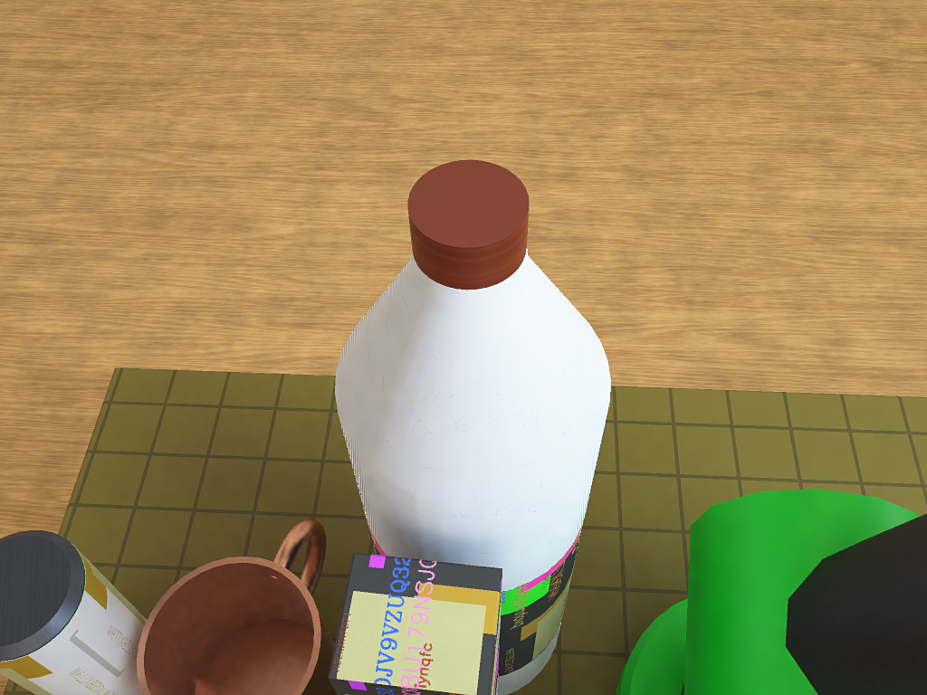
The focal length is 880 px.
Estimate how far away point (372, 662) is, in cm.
24.8
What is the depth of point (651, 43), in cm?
190.6
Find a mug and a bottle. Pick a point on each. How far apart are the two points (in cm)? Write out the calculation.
Mug: pixel (242, 627), depth ≈ 46.6 cm
Bottle: pixel (478, 406), depth ≈ 24.1 cm
Offset across the image ≈ 17.9 cm
Depth offset = 46.6 - 24.1 = 22.5 cm
Total distance = sqrt(offset across the image^2 + depth offset^2) = sqrt(17.9^2 + 22.5^2) = 28.8 cm
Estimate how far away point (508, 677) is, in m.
0.420
